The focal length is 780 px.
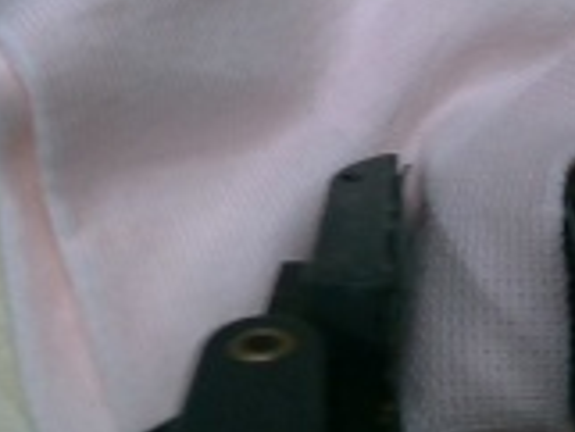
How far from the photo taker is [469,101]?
0.093 m

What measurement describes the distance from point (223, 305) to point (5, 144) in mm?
35

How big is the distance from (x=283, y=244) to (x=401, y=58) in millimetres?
28

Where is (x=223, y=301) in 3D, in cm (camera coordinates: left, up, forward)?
(0.7, -1.0, 9.6)

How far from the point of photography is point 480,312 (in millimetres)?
82

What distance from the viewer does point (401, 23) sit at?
10.0 cm

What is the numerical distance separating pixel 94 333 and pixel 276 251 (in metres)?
0.024

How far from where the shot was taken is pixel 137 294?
0.099 meters

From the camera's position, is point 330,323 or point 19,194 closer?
point 330,323

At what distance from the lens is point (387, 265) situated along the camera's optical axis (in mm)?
74

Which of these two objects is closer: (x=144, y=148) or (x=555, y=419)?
(x=555, y=419)

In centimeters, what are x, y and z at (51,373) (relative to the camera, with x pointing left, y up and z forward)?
(2.7, -1.9, 9.9)

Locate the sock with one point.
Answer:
(237, 16)

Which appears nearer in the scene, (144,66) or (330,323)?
(330,323)

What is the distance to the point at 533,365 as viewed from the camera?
0.260ft

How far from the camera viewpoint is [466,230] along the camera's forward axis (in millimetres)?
85

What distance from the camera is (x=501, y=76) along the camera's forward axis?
0.093m
